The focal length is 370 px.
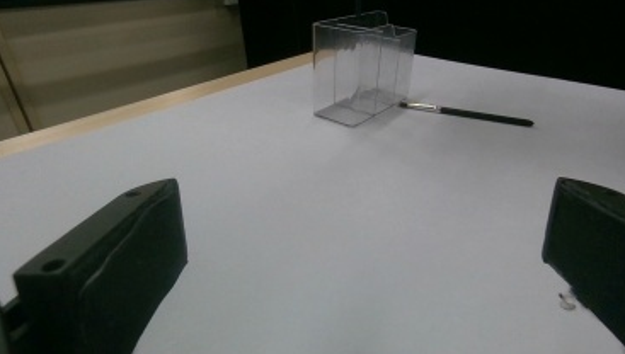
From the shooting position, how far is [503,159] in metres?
0.339

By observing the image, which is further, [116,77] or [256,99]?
[116,77]

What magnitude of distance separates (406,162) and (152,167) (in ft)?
0.735

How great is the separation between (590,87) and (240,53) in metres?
1.777

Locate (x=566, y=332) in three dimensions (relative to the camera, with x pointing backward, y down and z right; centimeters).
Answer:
(-18.6, 8.0, 13.1)

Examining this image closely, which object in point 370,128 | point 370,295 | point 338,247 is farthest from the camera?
point 370,128

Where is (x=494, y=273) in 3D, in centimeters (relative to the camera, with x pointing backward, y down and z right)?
(-22.0, 5.8, 11.0)

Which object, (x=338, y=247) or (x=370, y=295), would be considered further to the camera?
(x=338, y=247)

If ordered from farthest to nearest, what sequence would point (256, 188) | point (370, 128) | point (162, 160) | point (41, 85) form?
point (41, 85) > point (370, 128) > point (162, 160) > point (256, 188)

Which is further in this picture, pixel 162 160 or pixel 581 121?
pixel 581 121

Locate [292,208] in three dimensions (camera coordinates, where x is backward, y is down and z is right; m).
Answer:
(-0.277, 0.023, -0.015)

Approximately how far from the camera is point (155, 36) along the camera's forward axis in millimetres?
1575

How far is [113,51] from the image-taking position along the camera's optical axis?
4.780 feet

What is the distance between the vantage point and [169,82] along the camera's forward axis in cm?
170.7

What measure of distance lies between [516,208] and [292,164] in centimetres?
18.6

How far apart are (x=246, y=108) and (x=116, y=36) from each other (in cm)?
130.2

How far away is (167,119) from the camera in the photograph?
1.350 feet

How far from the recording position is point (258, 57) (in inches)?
57.91

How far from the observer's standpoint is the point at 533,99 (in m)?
0.469

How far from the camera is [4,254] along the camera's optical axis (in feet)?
0.778

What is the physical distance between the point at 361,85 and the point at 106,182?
250 mm

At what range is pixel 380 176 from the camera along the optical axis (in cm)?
31.5

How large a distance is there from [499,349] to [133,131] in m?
0.369
